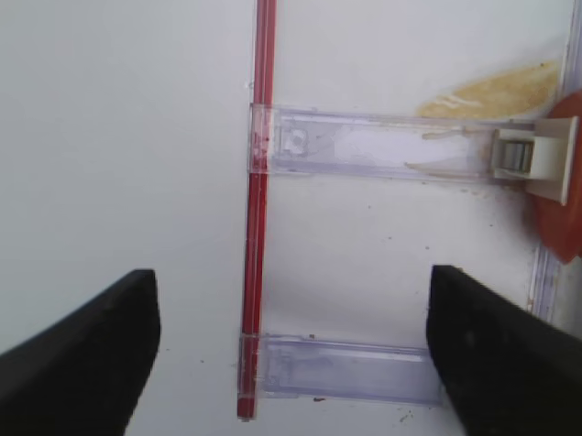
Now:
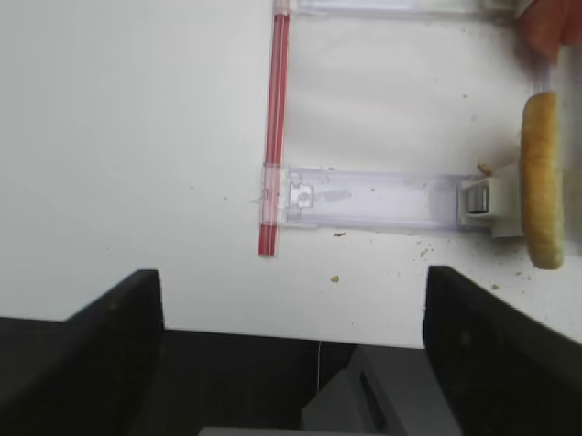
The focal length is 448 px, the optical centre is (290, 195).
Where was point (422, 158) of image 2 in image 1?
[408, 331]
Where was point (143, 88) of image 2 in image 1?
[107, 249]
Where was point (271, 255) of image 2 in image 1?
[251, 416]
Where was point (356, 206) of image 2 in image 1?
[338, 375]
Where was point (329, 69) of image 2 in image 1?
[311, 232]
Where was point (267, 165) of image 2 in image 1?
[244, 334]
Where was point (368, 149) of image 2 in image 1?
[352, 319]
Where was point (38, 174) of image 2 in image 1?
[10, 335]
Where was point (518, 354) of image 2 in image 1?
on the gripper
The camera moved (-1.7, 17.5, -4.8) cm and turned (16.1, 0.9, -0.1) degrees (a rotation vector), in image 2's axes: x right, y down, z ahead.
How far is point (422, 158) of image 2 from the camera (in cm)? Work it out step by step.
Same point in image 1: (408, 331)
Lens distortion: small
Corrected for the turn = (408, 331) rotated by (-16.1, -0.9, 0.1) degrees = (416, 485)
Parallax in y = 485 - 158 = 327 px
Pixels from centre = 485 - 195 = 290 px
Depth = (focal length * move down - pixels from centre * move ahead) / parallax = (448 * 17.5 - 290 * (-4.8)) / 327 = (7840 - (-1392)) / 327 = 9232 / 327 = 28.2 cm
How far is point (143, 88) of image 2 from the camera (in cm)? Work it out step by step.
Same point in image 1: (107, 249)
Lens distortion: small
Corrected for the turn = (107, 249) rotated by (-16.1, -0.9, 0.1) degrees = (84, 385)
Parallax in y = 385 - 88 = 297 px
Pixels from centre = 385 - 195 = 190 px
Depth = (focal length * move down - pixels from centre * move ahead) / parallax = (448 * 17.5 - 190 * (-4.8)) / 297 = (7840 - (-912)) / 297 = 8752 / 297 = 29.5 cm
